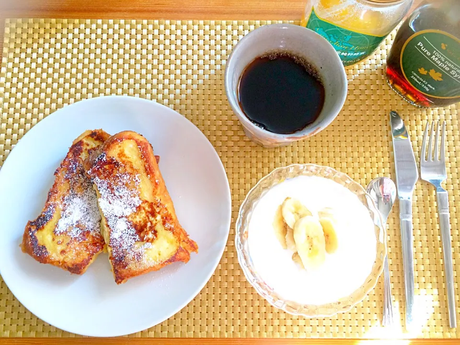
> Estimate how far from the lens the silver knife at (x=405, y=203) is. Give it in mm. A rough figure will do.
510 mm
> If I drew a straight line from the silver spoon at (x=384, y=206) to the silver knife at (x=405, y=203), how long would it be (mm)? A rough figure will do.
20 mm
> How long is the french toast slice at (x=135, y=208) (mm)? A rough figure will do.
117 mm
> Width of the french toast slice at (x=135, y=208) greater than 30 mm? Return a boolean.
true
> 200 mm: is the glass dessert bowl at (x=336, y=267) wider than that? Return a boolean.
false
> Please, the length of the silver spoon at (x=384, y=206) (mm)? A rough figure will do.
134 mm
